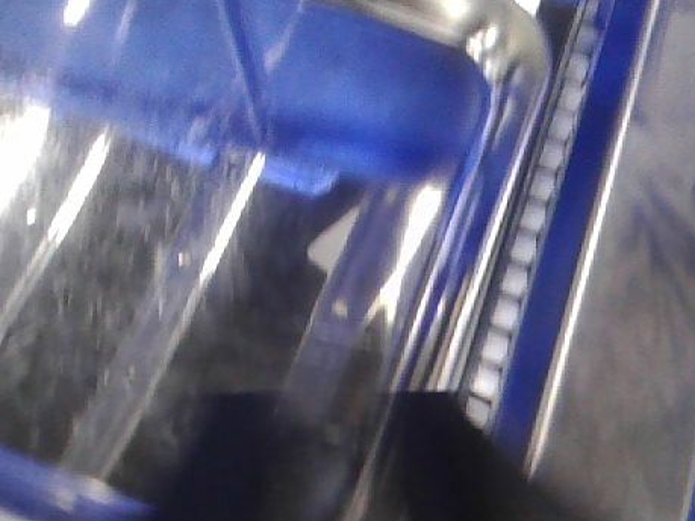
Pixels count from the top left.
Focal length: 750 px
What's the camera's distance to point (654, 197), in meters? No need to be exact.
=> 0.21 meters.
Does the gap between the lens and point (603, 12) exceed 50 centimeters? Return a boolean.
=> False
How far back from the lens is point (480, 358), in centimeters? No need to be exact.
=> 22 centimeters.
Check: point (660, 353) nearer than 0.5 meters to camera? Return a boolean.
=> True
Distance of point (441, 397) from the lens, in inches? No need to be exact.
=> 5 inches.
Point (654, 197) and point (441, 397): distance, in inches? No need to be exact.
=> 4 inches.
